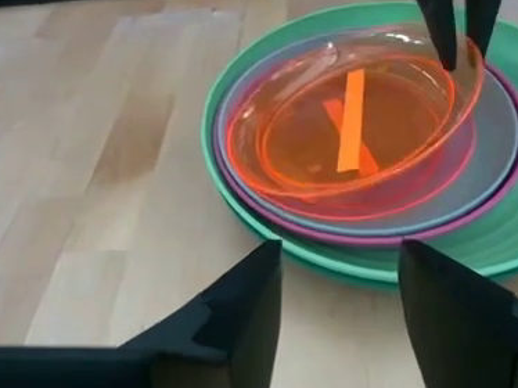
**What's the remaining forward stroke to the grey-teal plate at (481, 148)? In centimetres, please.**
approx. 15.7 cm

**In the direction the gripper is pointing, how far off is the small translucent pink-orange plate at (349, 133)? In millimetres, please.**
approx. 186 mm

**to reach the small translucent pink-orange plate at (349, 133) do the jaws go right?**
yes

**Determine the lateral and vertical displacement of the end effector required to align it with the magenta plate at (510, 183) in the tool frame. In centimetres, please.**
right by 10.3 cm, down by 2.8 cm

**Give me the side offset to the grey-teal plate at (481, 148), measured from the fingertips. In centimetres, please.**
right by 9.7 cm

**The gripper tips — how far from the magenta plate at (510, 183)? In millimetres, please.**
approx. 166 mm

